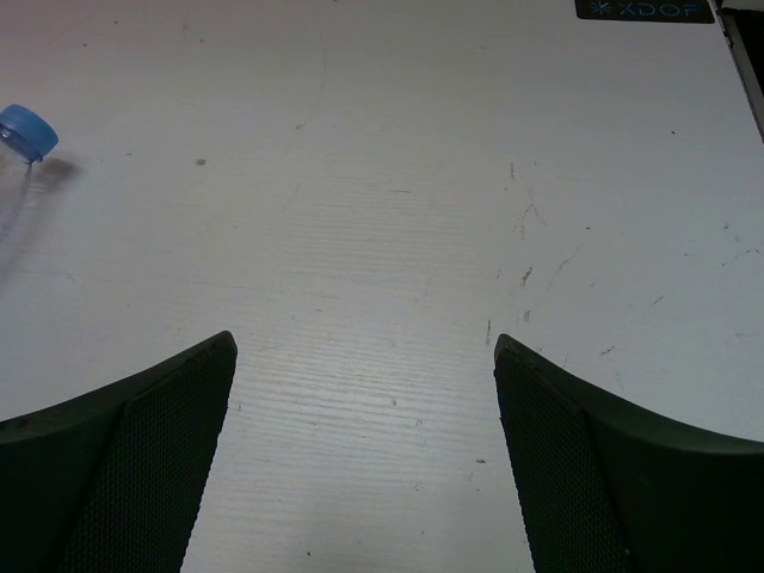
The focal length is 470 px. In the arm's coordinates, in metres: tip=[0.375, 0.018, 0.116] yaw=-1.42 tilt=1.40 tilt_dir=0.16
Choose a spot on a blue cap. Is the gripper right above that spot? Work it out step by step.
Blue cap: at (24, 129)
Going straight down, the gripper lands at: (378, 425)
Error right in the picture: about -0.224 m
Error up in the picture: about 0.173 m
Picture right, in the arm's axes = (cos(yaw), sin(yaw)) = (cos(-1.42), sin(-1.42)) = (0.150, -0.989)
Picture up, in the arm's axes = (-sin(yaw), cos(yaw)) = (0.989, 0.150)
Move = error right * picture right + error up * picture up = -0.224 * (0.150, -0.989) + 0.173 * (0.989, 0.150) = (0.137, 0.247) m
Target = tip + move = (0.375, 0.018) + (0.137, 0.247) = (0.512, 0.265) m
Length of the move = sqrt(0.137^2 + 0.247^2) = 0.282 m
Lined up (within 0.02 m)? 0.282 >= 0.02, so no
